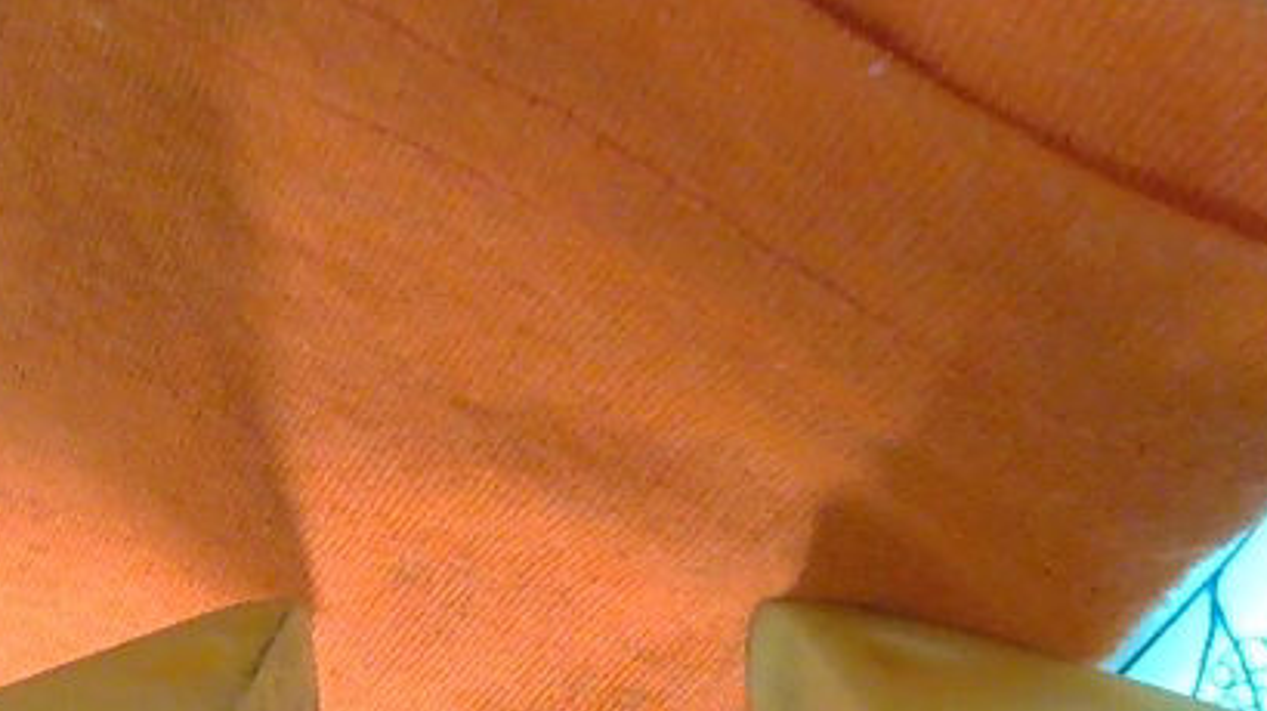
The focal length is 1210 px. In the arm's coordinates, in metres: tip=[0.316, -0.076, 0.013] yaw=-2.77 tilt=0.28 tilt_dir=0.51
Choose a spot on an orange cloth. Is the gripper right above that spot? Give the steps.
Orange cloth: pixel (279, 35)
Spot straight below the gripper: (547, 649)
Error right in the image ~ -0.018 m
Error up in the image ~ 0.048 m
Image right, in the arm's axes = (cos(yaw), sin(yaw)) = (cos(-2.77), sin(-2.77)) = (-0.932, -0.363)
Image up, in the arm's axes = (-sin(yaw), cos(yaw)) = (0.363, -0.932)
Move = error right * image right + error up * image up = -0.018 * (-0.932, -0.363) + 0.048 * (0.363, -0.932) = (0.034, -0.038) m
Target = tip + move = (0.316, -0.076) + (0.034, -0.038) = (0.350, -0.114) m
Distance to move = sqrt(0.034**2 + (-0.038)**2) = 0.051 m
Lined up (within 0.02 m)? 0.051 >= 0.02, so no
